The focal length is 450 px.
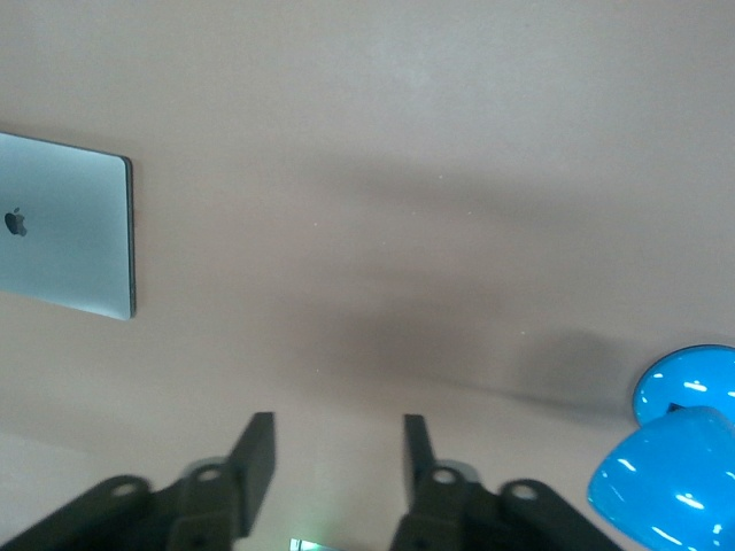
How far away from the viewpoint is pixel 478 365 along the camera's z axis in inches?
21.08

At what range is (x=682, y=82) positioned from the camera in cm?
40.6

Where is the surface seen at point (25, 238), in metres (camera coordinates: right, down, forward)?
(-0.441, -0.050, 0.563)

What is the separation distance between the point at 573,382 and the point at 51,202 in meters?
0.67

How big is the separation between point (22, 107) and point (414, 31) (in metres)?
0.46

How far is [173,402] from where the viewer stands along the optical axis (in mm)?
626

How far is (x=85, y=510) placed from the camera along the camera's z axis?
0.327 feet

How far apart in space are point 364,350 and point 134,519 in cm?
45.3

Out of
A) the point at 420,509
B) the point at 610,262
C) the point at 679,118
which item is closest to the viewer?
the point at 420,509

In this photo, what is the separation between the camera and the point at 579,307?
1.615 feet

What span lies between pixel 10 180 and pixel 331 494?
0.59 metres

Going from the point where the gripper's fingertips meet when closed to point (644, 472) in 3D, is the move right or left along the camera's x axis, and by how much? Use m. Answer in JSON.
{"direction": "right", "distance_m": 0.195}

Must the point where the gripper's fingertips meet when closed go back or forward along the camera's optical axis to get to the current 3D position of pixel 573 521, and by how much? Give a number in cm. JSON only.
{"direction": "back", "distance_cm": 6.7}

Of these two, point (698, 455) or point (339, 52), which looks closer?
point (698, 455)

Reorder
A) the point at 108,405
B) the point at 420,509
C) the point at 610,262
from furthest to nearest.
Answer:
the point at 108,405
the point at 610,262
the point at 420,509

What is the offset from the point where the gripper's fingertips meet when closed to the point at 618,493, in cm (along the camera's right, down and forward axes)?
(18.3, 9.0, 14.1)

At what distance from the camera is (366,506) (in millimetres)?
639

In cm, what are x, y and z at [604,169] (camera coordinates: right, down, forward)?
(23.4, -10.8, 44.1)

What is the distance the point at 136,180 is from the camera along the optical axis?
0.52m

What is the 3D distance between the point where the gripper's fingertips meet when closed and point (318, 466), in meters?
0.51

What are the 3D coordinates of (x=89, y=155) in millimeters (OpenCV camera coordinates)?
(-326, -141, 510)

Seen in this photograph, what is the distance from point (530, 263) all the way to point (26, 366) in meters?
0.71

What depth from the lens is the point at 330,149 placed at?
0.47 m

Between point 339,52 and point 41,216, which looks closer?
point 339,52

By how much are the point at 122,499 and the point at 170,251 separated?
1.604ft

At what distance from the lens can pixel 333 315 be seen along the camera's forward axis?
542mm

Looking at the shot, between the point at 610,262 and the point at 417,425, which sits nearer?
the point at 417,425
